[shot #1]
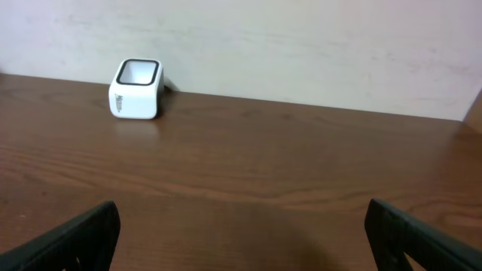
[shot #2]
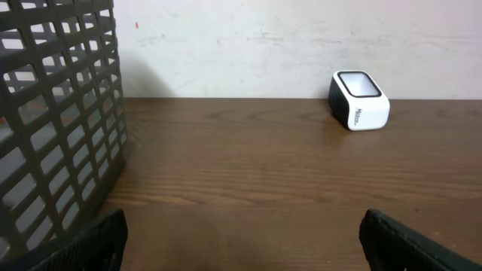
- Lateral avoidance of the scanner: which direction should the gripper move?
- left
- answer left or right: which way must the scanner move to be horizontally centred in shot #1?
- right
